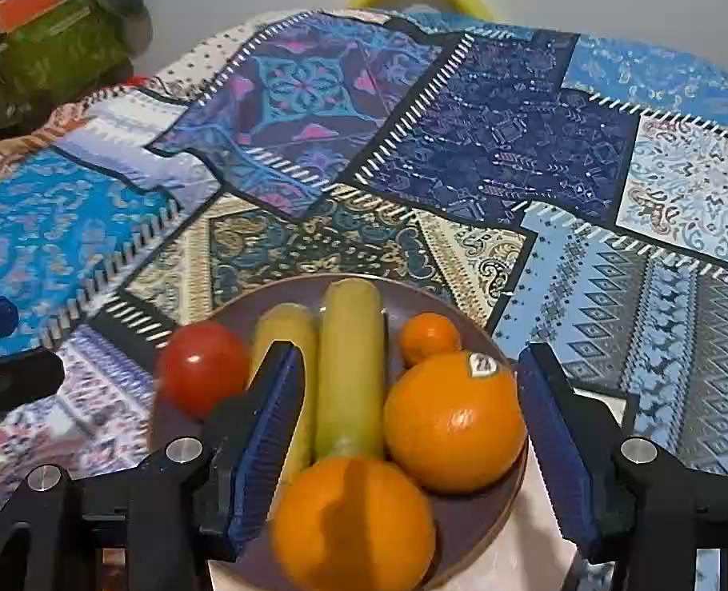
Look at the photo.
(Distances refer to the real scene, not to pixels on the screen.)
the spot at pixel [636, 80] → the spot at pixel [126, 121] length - 52.4 centimeters
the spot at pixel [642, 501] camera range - 6.5 centimeters
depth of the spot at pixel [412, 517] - 17.3 centimeters
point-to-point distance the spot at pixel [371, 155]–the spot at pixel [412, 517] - 31.7 centimeters
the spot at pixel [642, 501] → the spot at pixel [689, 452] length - 20.3 centimeters
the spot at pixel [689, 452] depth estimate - 21.3 centimeters
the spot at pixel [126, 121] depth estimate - 45.8 centimeters
